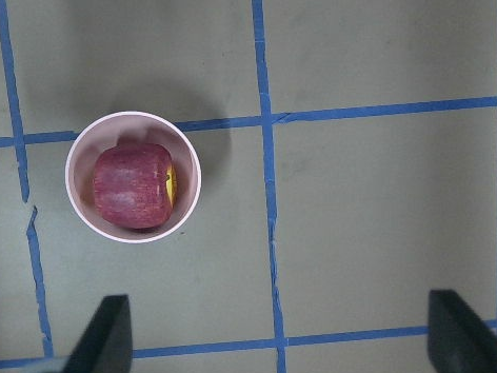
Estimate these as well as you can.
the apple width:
7 centimeters
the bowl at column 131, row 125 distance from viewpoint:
46 centimeters
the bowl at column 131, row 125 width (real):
12 centimeters
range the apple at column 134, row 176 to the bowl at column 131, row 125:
6 centimeters
